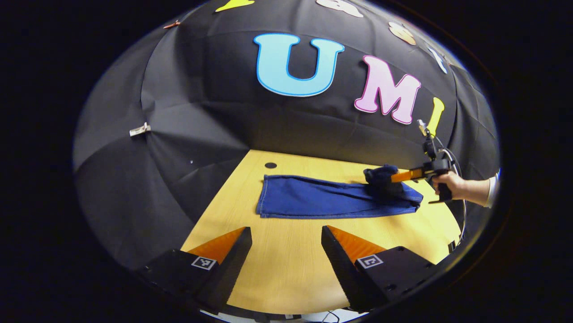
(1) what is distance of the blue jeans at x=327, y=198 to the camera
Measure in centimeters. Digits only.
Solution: 46.2
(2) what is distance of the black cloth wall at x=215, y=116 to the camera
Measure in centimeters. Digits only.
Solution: 54.4
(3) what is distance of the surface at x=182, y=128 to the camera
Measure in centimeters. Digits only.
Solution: 49.2
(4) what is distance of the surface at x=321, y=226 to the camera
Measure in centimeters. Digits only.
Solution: 36.2
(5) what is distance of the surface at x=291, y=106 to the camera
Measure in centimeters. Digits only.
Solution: 51.5
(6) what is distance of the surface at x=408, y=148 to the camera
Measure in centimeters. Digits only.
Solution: 59.2
